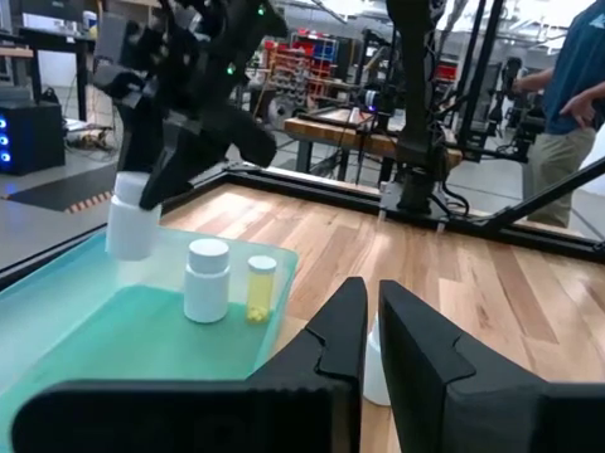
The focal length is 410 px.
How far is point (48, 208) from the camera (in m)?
2.549
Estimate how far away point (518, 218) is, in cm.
72.4
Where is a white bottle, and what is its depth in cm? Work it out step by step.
Pixel: (131, 230)
Opposite edges: (129, 259), (139, 173)
Apparent size = √((139 − 129)² + (259 − 173)²) = 87 px
Real size ≈ 7.7 cm
Distance = focal length × real size / apparent size = 410 × 7.7 / 87 = 36.3 cm
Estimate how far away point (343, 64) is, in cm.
468.6
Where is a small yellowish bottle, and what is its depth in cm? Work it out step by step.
Pixel: (261, 263)
Opposite edges: (259, 323), (263, 255)
Apparent size = √((263 − 259)² + (323 − 255)²) = 68 px
Real size ≈ 6.9 cm
Distance = focal length × real size / apparent size = 410 × 6.9 / 68 = 41.6 cm
